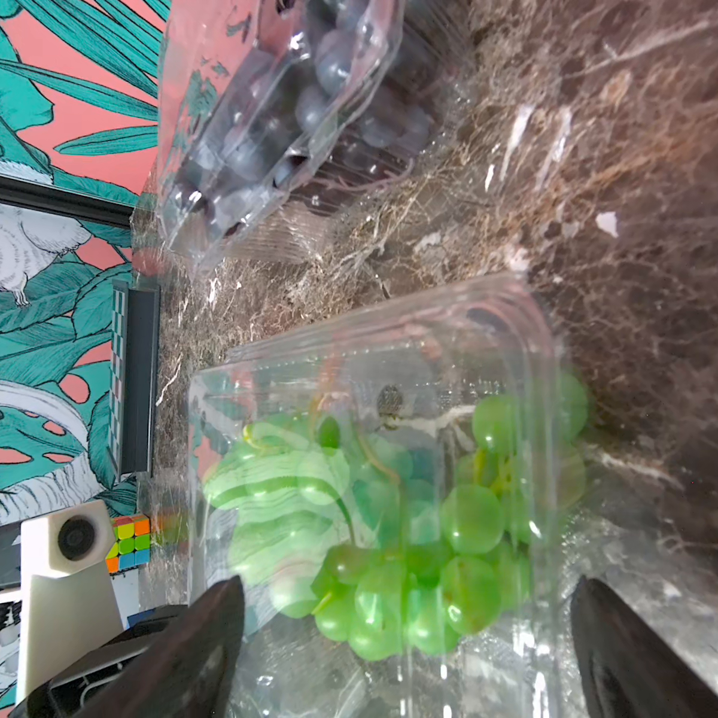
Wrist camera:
Input: tool tip to the container seen at (x=306, y=91), distance please
(in millimetres) Return JSON.
Output: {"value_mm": 131}
